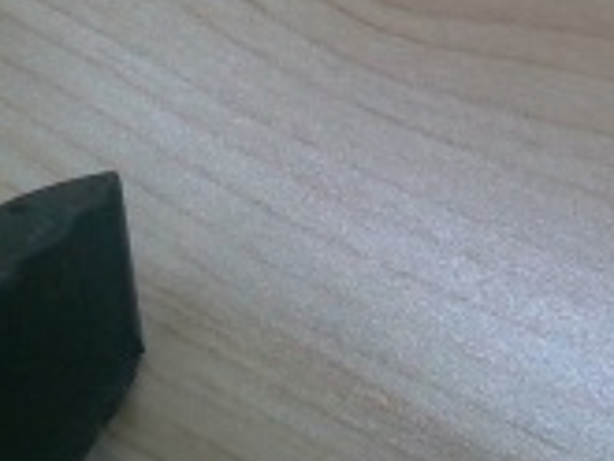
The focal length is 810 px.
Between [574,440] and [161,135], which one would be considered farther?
[161,135]

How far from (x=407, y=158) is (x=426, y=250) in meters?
0.013

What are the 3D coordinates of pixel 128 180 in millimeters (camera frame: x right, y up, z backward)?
(-23, 7, -114)

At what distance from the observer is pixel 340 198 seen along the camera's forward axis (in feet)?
0.350

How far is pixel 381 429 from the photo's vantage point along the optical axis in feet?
0.314

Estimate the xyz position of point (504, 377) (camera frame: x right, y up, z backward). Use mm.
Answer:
(23, -17, -95)

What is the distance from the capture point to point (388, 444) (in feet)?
0.312

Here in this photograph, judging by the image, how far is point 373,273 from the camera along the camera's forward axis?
10.2cm

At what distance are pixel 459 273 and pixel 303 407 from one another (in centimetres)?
2.4

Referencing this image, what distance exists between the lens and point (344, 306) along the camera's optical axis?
4.00 inches

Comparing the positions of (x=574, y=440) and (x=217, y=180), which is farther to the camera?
(x=217, y=180)

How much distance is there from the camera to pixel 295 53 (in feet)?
0.381

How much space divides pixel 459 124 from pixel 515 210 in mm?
14

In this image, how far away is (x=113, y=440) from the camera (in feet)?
0.332

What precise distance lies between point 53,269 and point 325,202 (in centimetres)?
4.0

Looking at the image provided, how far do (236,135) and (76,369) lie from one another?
1.70 inches

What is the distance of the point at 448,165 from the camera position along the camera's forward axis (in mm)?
106

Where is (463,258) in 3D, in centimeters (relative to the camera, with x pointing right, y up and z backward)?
(2.0, -0.4, -10.1)

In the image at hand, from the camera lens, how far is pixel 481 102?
0.108 meters

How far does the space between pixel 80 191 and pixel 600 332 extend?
0.060 meters
